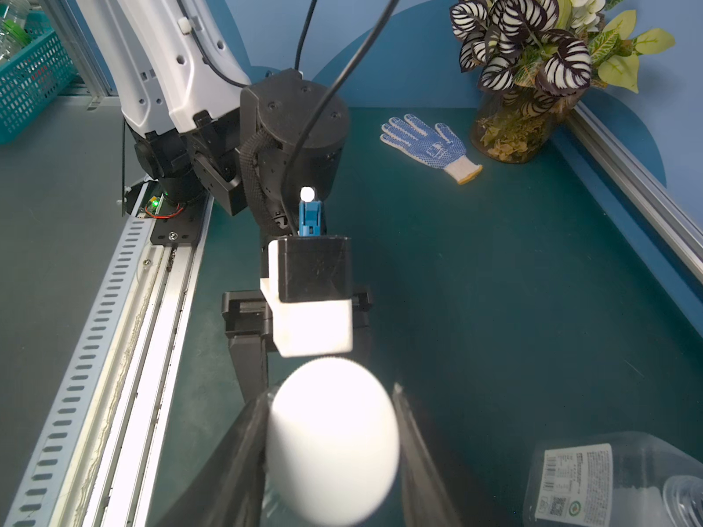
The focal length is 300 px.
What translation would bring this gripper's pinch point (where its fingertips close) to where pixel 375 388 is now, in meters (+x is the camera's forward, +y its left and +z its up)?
(-0.007, -0.010, 0.011)

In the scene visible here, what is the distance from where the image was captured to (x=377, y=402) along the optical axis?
8.9cm

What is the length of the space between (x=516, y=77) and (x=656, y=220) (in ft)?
1.00

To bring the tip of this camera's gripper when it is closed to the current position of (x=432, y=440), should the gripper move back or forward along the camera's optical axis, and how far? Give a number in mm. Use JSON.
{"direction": "back", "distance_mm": 19}

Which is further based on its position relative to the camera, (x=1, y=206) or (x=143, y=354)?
(x=1, y=206)

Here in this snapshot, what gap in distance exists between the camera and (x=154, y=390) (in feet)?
1.11

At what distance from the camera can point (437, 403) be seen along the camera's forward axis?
380 millimetres

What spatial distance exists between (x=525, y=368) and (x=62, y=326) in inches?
24.04

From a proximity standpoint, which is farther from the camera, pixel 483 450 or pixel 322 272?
pixel 483 450

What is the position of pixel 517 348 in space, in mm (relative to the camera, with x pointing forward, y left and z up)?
(433, -223, -107)

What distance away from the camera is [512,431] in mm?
376

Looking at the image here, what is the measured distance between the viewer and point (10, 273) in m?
0.38

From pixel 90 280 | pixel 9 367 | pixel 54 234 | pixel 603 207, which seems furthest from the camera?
pixel 603 207

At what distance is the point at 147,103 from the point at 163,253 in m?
0.20

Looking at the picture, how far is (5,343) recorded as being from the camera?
33.7 centimetres

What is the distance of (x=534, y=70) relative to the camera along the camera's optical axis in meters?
0.45

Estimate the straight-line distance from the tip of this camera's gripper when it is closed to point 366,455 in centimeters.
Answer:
1.5

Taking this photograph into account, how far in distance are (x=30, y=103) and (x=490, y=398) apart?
95.6 cm

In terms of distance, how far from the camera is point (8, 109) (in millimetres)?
488

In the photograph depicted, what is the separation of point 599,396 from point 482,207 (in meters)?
0.31

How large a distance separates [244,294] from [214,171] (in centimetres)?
12.3

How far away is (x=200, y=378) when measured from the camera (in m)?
0.35

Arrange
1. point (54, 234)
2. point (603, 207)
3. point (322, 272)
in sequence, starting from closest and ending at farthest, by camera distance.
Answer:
point (322, 272) → point (54, 234) → point (603, 207)

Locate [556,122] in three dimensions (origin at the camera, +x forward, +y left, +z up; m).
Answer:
(0.579, -0.382, 0.248)

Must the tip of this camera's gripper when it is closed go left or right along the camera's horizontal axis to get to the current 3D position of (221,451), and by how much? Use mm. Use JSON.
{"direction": "left", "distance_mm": 27}

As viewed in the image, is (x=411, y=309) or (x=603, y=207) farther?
(x=603, y=207)

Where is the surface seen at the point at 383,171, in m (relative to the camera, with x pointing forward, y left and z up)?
(0.595, -0.062, 0.174)
